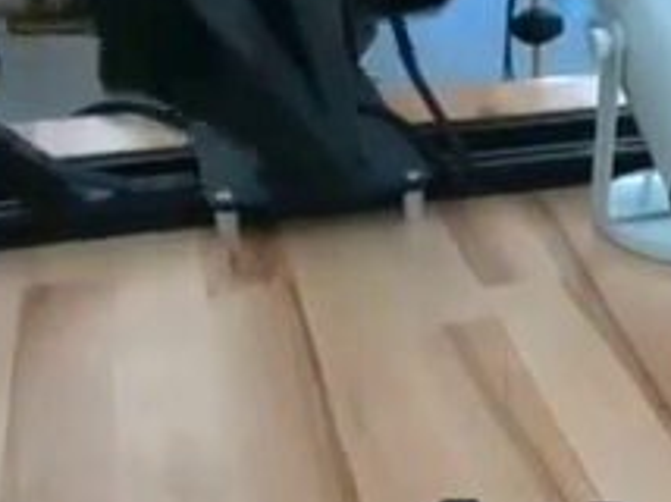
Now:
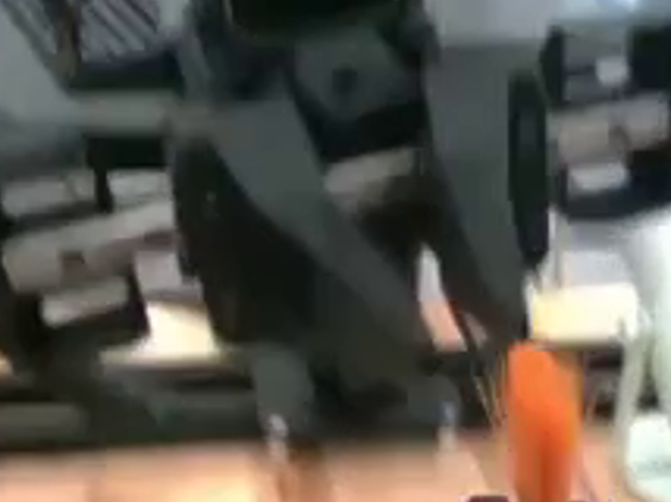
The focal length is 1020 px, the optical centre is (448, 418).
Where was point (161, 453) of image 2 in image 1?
[102, 241]
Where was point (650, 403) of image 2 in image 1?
[630, 150]
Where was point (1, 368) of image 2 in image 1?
out of view
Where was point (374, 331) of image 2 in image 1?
moved
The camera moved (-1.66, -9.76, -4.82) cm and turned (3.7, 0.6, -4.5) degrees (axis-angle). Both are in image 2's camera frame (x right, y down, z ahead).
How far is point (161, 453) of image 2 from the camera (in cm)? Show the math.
In image 1: (102, 241)
Lens distortion: small
With the camera's turn undone = (102, 241) rotated by (-3.7, -0.6, 4.5) degrees = (106, 281)
Disparity in y = 281 - 453 = -172 px
Pixels from centre = 281 - 418 = -137 px
Depth = (focal length * move down - pixels from centre * move ahead) / disparity = (1020 * (-9.76) - (-137) * (-4.82)) / (-172) = (-9955.2 - 660.34) / (-172) = -10615.54 / (-172) = 61.7 cm
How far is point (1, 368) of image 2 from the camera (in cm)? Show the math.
In image 1: out of view, so can't triangulate
Estimated depth ≈ 63.0 cm
